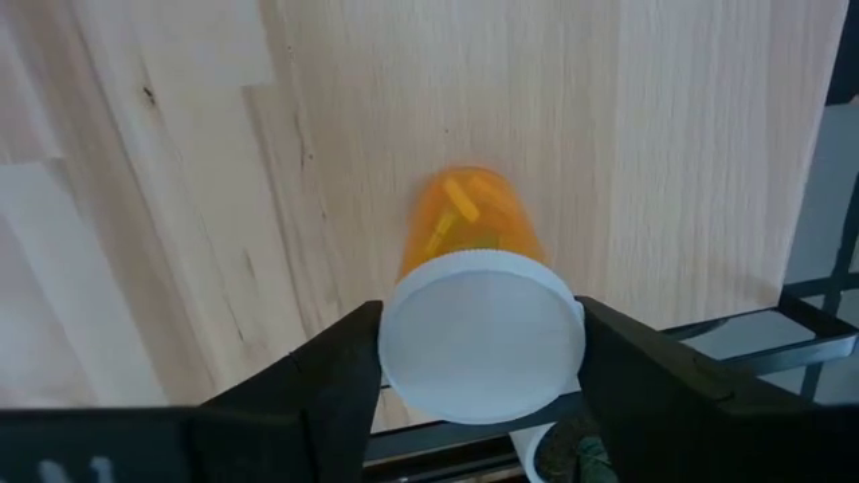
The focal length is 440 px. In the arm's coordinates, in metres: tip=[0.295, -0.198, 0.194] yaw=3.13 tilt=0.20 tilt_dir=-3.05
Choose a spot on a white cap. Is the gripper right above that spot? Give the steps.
White cap: pixel (481, 330)
Going straight down, the gripper lands at: (475, 316)
Error right in the image ≈ -0.004 m
Error up in the image ≈ 0.007 m (measured parallel to the ground, though from here the point appears below the landing spot)
Image right, in the arm's axes = (cos(yaw), sin(yaw)) = (cos(3.13), sin(3.13)) = (-1.000, 0.012)
Image up, in the arm's axes = (-sin(yaw), cos(yaw)) = (-0.012, -1.000)
Move = error right × image right + error up × image up = -0.004 × (-1.000, 0.012) + 0.007 × (-0.012, -1.000) = (0.004, -0.007) m
New position = tip + move = (0.295, -0.198) + (0.004, -0.007) = (0.299, -0.205) m
Length of the move = √(0.004² + (-0.007)²) = 0.008 m
Lined up (within 0.02 m)? 0.008 < 0.02, so yes
